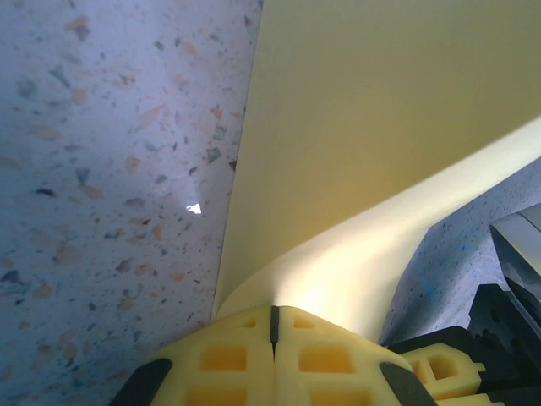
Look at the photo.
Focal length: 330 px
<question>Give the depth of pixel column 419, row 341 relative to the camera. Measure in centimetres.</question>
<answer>~15.2 cm</answer>
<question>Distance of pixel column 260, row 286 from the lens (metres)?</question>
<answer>~0.084 m</answer>
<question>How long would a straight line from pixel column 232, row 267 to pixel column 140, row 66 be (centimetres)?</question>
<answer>~4.7 cm</answer>
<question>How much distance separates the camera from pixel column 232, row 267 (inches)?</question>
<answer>~3.1 in</answer>
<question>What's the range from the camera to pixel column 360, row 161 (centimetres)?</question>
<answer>~7.8 cm</answer>
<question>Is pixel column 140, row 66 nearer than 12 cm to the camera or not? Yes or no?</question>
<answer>yes</answer>
